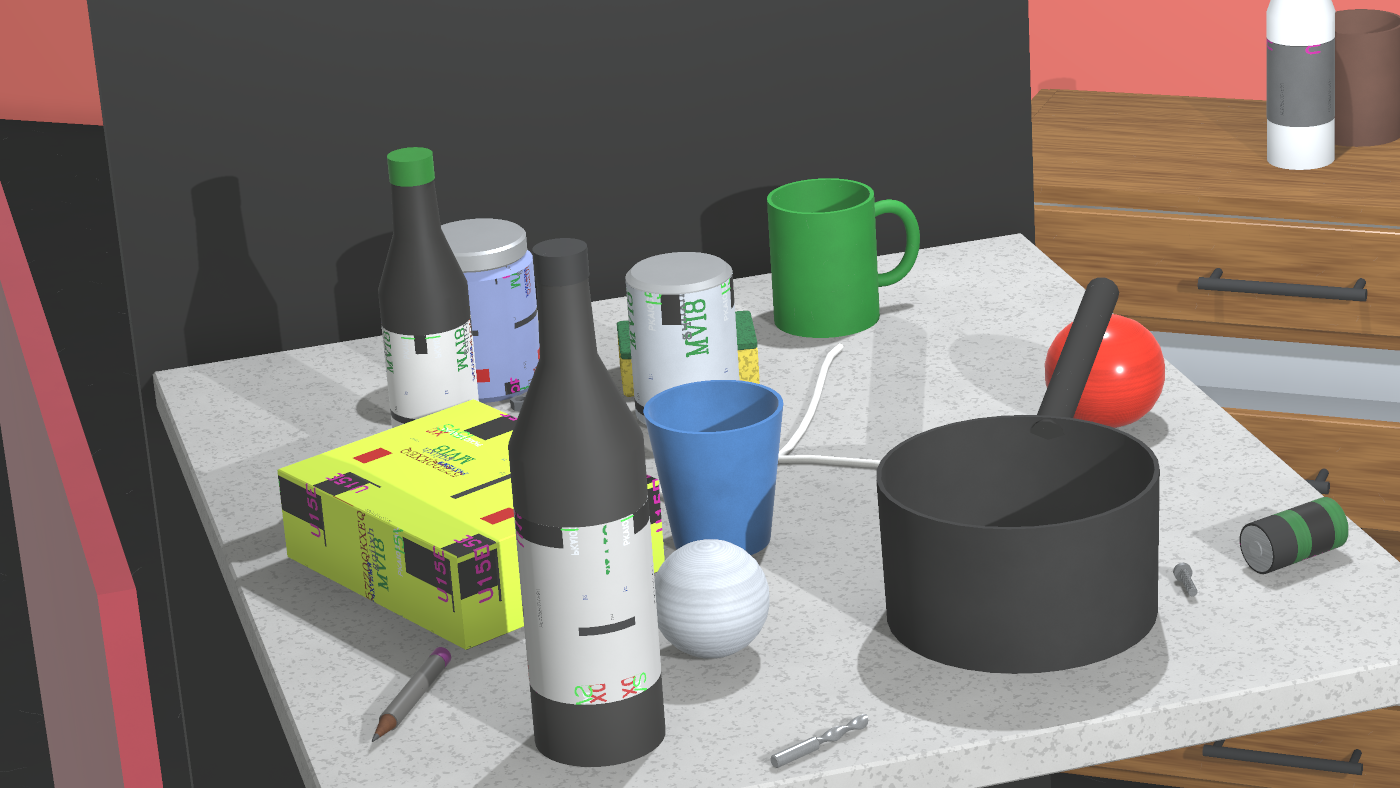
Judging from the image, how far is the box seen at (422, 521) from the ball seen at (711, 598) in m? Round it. 0.2
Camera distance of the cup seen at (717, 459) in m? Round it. 2.2
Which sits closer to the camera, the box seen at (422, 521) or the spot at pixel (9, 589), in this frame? box seen at (422, 521)
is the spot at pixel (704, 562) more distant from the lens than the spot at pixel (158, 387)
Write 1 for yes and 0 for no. 0
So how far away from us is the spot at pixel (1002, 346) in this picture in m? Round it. 2.6
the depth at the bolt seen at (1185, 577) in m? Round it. 2.2
